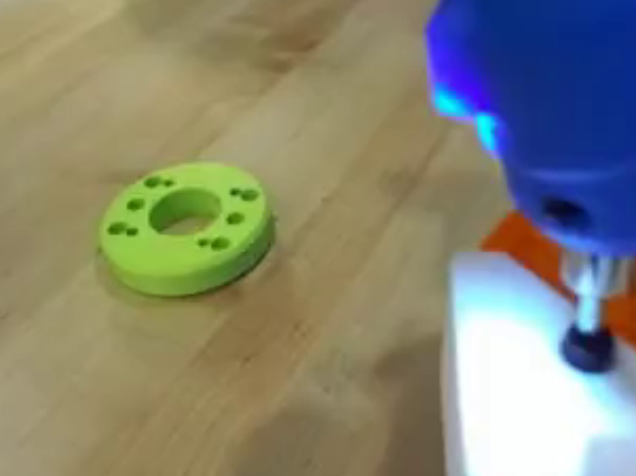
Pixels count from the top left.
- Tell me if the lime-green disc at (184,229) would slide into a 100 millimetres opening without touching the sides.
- Yes
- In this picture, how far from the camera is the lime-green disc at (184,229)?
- 421 millimetres
